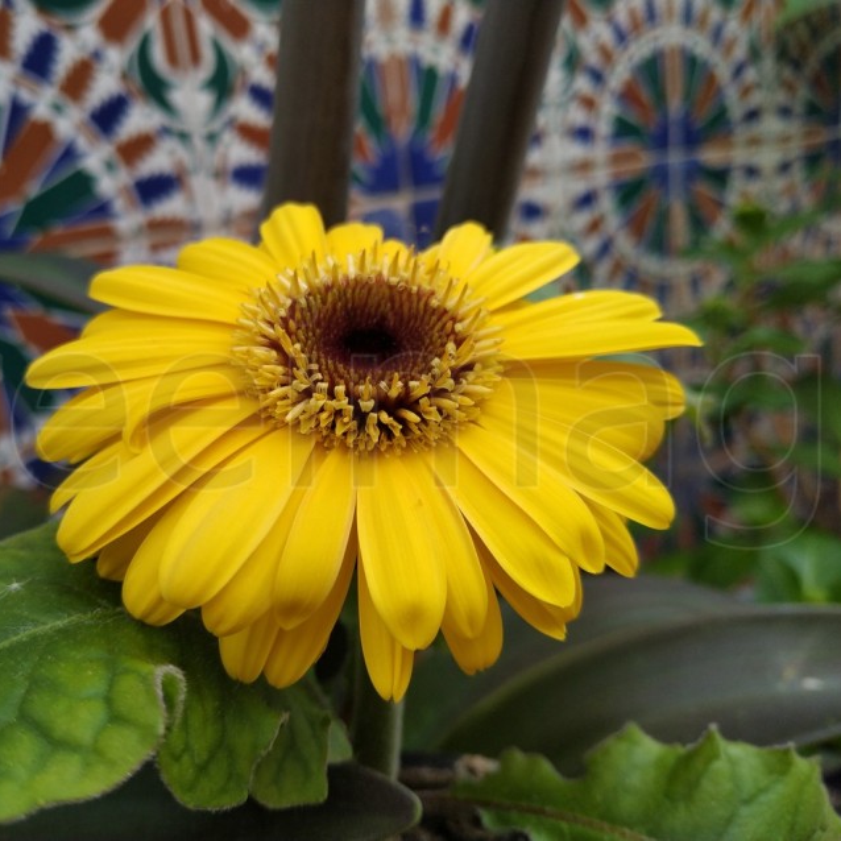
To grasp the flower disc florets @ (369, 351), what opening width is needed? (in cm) 4.1 centimeters or so.
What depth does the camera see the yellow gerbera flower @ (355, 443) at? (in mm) Roughly 160 millimeters.
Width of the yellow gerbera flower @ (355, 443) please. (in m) Roughly 0.089 meters.
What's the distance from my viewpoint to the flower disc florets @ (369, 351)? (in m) I'd say 0.179 meters.
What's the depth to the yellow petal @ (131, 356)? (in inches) The camera is 6.5 inches from the yellow petal @ (131, 356).
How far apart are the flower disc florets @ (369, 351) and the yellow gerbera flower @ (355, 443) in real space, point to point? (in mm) Approximately 25 millimeters.
